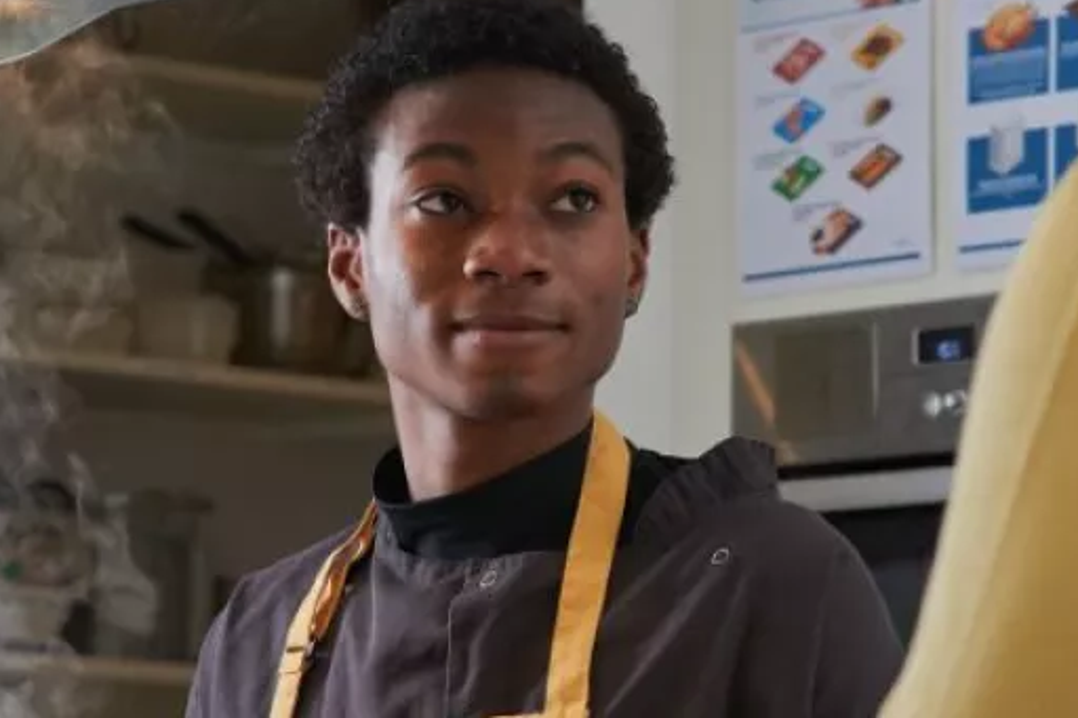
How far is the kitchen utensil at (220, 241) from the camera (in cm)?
370.6
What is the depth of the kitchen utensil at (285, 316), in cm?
368.9
